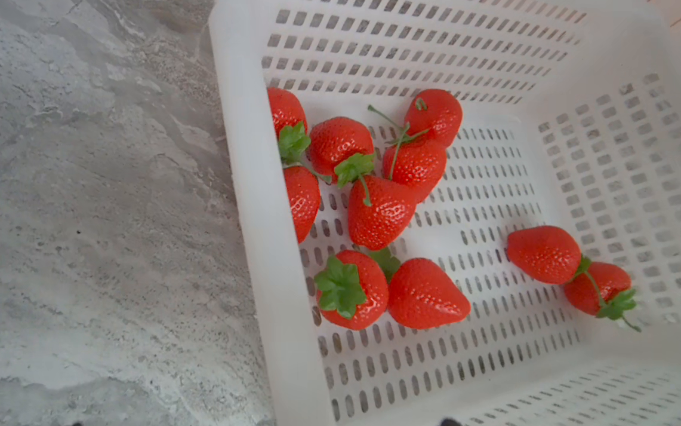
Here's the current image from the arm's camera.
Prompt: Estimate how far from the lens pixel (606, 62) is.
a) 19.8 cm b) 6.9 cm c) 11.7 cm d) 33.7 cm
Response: d)

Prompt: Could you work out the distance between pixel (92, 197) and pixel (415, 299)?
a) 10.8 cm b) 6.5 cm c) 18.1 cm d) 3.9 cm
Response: c)

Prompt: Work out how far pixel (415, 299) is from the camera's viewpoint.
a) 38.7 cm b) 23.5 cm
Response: b)

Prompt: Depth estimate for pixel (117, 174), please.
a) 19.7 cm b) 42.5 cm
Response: a)

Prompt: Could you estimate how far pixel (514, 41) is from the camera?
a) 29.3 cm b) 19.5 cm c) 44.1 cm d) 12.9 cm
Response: a)

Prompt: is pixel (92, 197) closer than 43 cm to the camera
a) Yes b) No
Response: a)

